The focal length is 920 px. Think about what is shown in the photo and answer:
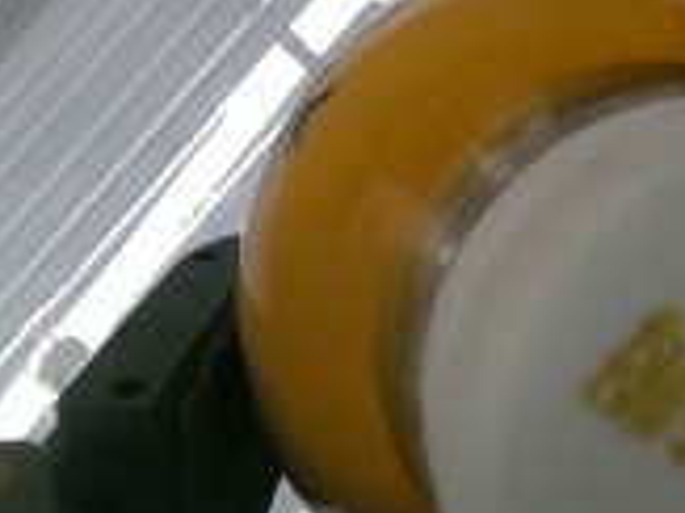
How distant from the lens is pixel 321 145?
3.14 inches

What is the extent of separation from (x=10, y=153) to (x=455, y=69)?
0.184 metres

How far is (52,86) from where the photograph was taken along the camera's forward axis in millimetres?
234

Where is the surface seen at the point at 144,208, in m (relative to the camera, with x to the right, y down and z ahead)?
(-0.048, -0.012, 0.236)

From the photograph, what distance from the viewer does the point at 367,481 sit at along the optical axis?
8.0cm

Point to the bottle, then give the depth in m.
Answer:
[682,338], 0.047 m

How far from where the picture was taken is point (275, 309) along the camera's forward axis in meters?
0.082

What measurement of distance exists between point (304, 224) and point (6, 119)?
17.7 cm

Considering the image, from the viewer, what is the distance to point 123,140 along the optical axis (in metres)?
0.234

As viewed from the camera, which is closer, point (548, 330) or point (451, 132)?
point (548, 330)

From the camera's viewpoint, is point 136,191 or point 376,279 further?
point 136,191

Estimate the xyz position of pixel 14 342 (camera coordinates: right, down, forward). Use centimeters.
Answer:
(-8.0, 2.1, 24.2)

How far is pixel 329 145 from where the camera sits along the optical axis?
0.079m

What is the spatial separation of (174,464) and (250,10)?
0.563 ft

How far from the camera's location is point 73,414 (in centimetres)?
7.7

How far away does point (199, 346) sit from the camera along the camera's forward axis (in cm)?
8.6
